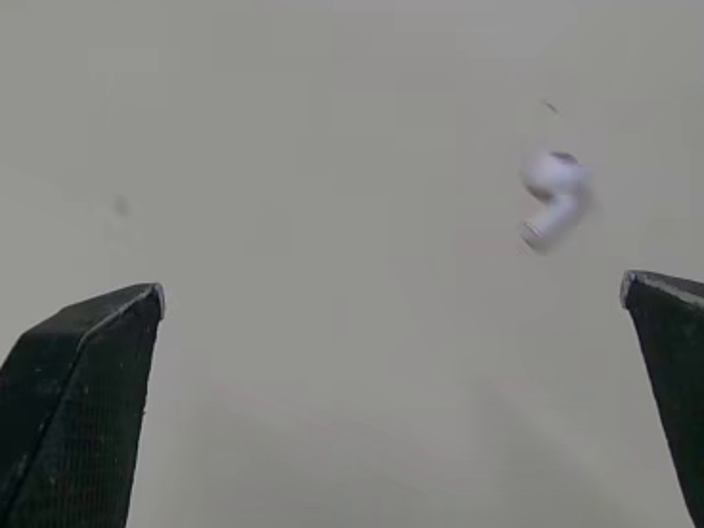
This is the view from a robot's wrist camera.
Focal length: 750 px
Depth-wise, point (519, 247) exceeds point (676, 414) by 12.5 centimetres.
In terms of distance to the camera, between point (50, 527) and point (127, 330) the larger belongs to point (127, 330).
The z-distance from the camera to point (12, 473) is 6.1 centimetres.
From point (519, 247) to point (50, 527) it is 17.2 centimetres.
